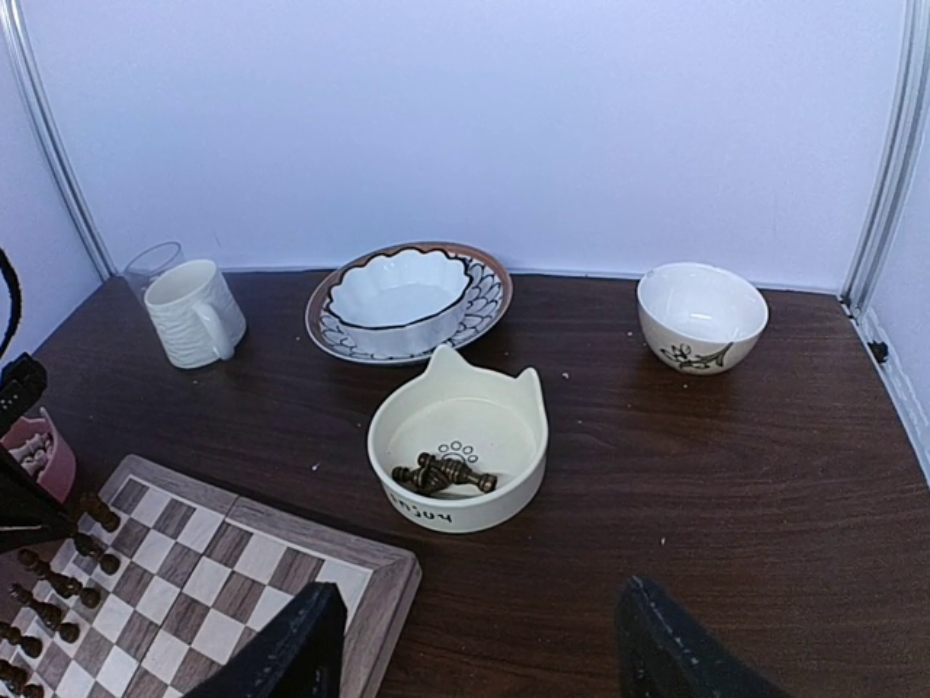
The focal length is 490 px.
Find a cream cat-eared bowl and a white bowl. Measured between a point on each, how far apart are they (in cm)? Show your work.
Cream cat-eared bowl: pixel (458, 444), depth ≈ 36.7 cm
White bowl: pixel (409, 295), depth ≈ 51.1 cm
Gap across the image ≈ 13.8 cm
Depth gap = 51.1 − 36.7 = 14.4 cm
Distance = √(gap across the image² + depth gap²) = √(13.8² + 14.4²) = 19.9 cm
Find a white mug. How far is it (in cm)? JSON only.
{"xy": [193, 311], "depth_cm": 44.7}
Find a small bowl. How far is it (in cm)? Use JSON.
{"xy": [701, 314], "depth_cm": 43.1}
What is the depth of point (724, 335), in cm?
41.2
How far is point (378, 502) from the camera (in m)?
0.343
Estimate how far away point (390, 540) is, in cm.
31.9
